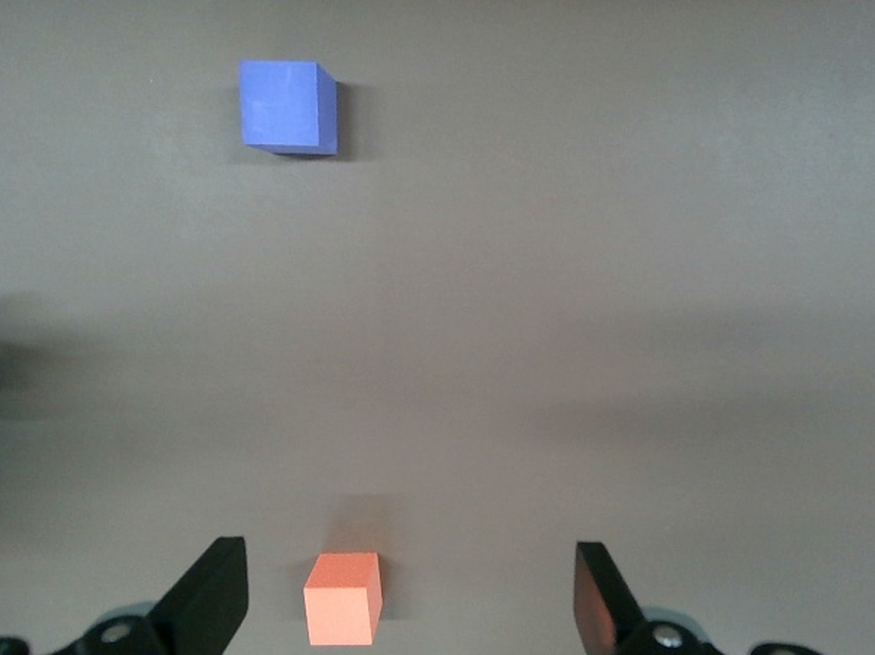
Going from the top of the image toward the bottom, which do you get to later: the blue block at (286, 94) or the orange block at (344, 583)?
the orange block
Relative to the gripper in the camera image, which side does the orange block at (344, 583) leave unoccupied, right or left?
right
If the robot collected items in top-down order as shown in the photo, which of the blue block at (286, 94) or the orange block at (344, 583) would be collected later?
the orange block
